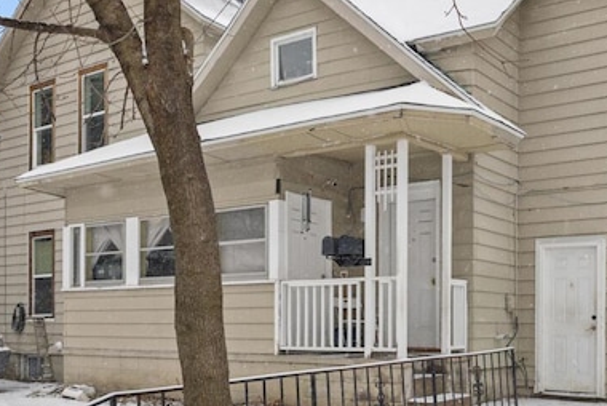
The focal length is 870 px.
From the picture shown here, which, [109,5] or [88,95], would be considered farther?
[88,95]

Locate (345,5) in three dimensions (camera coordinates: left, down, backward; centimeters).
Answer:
(-56, -261, -1142)

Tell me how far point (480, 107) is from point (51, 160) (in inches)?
394

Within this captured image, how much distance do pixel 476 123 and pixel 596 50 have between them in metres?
3.04

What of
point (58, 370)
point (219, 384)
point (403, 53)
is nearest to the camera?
point (219, 384)

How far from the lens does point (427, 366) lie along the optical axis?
9948mm

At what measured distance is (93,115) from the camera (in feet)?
53.4

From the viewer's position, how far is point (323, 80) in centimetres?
1204

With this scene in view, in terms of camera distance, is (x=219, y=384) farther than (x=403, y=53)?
No

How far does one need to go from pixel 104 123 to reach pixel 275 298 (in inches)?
255

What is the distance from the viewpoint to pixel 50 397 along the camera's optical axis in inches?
530

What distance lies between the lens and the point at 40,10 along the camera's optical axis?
17.6 meters

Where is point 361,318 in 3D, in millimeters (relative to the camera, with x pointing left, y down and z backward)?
(-738, 1459, -11000)

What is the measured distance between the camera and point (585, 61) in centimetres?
1156

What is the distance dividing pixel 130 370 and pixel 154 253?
180cm

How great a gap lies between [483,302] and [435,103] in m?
3.17

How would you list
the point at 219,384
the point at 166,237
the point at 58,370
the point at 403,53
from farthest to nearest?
the point at 58,370 > the point at 166,237 > the point at 403,53 > the point at 219,384

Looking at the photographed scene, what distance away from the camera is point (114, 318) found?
531 inches

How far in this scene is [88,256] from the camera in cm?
1407

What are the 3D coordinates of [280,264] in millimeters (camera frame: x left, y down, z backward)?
(294, 786, -11196)

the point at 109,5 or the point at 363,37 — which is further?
the point at 363,37

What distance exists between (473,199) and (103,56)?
8353mm

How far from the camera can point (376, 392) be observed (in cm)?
1008
